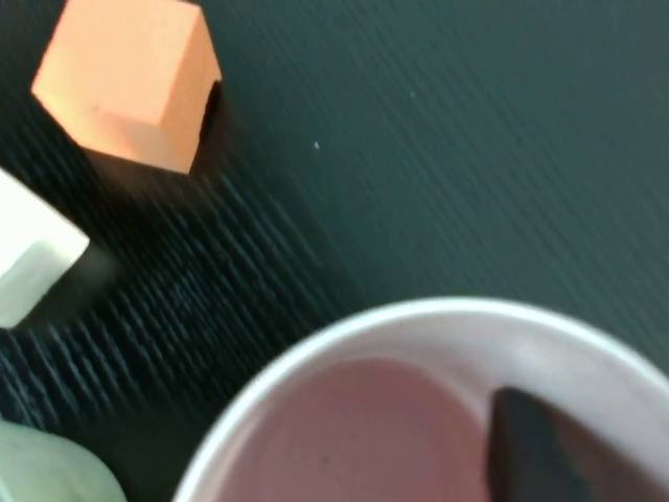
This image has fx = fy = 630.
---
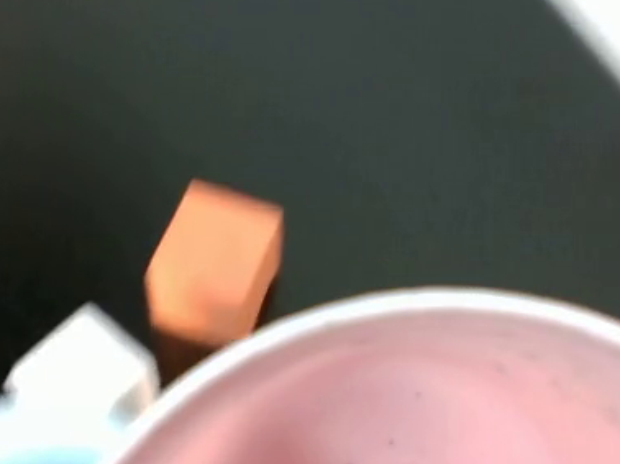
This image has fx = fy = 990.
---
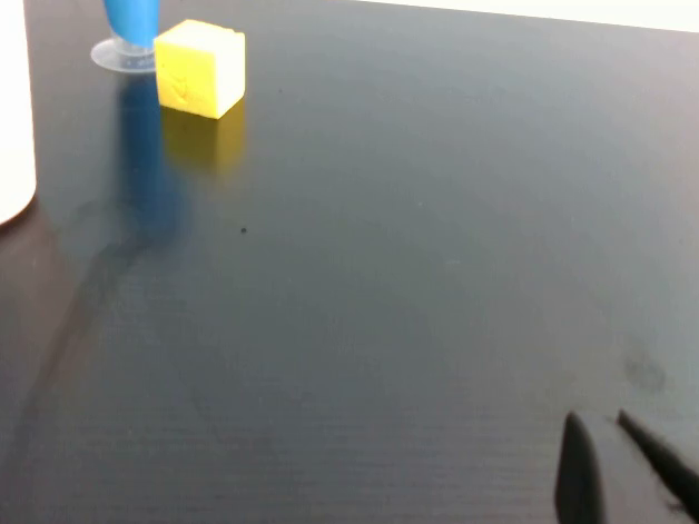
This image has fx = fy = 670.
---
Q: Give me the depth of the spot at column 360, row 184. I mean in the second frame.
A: Approx. 40.7 centimeters
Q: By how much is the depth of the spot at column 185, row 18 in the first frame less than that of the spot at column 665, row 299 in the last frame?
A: 9.4 centimeters
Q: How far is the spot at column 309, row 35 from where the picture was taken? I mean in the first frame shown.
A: Approx. 21.6 centimeters
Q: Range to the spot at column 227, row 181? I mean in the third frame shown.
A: Approx. 31.2 centimeters
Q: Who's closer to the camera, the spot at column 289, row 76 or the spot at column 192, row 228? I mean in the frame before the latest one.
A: The spot at column 192, row 228
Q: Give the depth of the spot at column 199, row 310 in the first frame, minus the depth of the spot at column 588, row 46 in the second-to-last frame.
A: -26.3 centimeters
